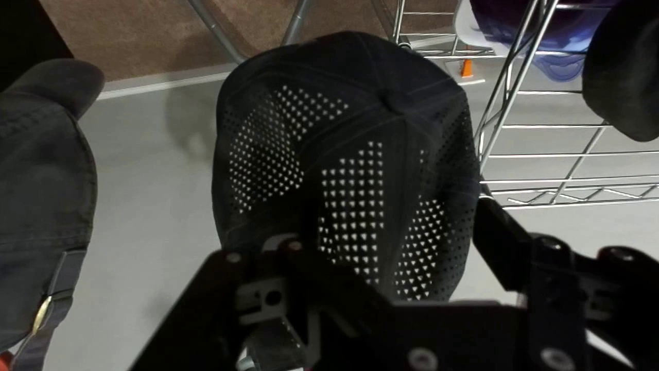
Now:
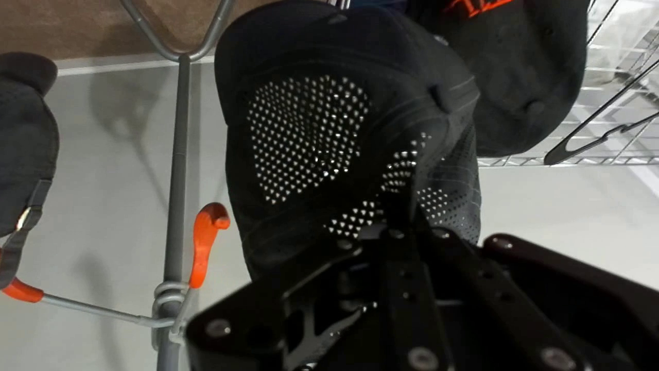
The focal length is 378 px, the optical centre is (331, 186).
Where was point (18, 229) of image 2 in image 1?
[35, 328]
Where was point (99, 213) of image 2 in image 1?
[173, 244]
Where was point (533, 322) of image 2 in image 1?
on the gripper
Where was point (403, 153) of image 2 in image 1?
moved
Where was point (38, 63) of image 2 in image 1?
[81, 72]
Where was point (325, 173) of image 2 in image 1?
moved
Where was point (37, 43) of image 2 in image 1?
[117, 61]
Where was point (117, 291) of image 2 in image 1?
hidden
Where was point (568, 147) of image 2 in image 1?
out of view
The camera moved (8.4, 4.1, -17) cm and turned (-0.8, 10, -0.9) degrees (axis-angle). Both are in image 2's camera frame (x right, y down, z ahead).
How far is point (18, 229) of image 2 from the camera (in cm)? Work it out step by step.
Same point in image 1: (35, 328)
Lens distortion: small
Without the rotation = (35, 328) rotated by (0.8, -10, 0.9) degrees = (-90, 341)
Disparity in y = 341 - 229 = 112 px
Pixels from centre = 341 - 186 = 155 px
Depth = (focal length * move down - pixels from centre * move ahead) / disparity = (378 * 4.1 - 155 * (-17)) / 112 = (1549.8 - (-2635)) / 112 = 4184.8 / 112 = 37.4 cm
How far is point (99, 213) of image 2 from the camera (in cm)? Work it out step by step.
Same point in image 1: (173, 244)
Lens distortion: small
Without the rotation = (173, 244) rotated by (0.8, -10, 0.9) degrees = (88, 241)
Disparity in y = 241 - 213 = 28 px
Pixels from centre = 241 - 186 = 55 px
Depth = (focal length * move down - pixels from centre * move ahead) / disparity = (378 * 4.1 - 55 * (-17)) / 28 = (1549.8 - (-935)) / 28 = 2484.8 / 28 = 88.7 cm
